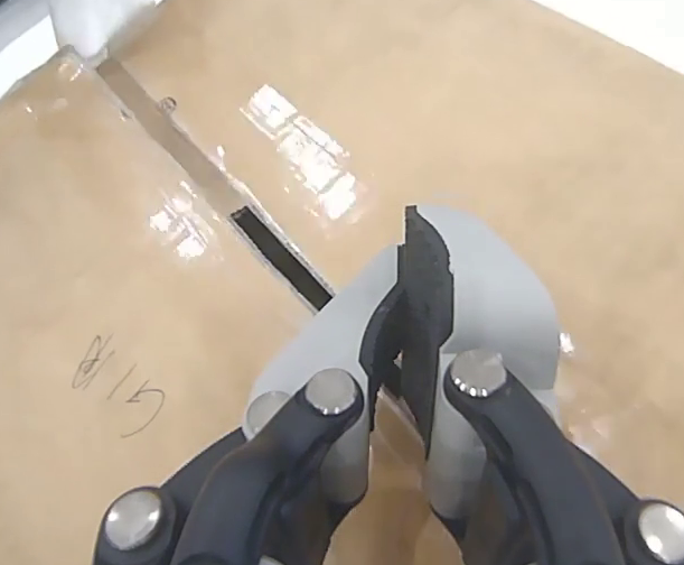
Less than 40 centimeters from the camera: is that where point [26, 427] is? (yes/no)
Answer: Yes
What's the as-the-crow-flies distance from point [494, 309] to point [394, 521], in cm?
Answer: Around 6.0 centimeters
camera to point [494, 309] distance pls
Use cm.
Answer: Around 9.2 centimeters
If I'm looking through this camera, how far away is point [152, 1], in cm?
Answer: Around 23.1 centimeters
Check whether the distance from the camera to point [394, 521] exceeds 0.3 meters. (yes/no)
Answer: No
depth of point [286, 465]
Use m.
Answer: Around 0.077 meters
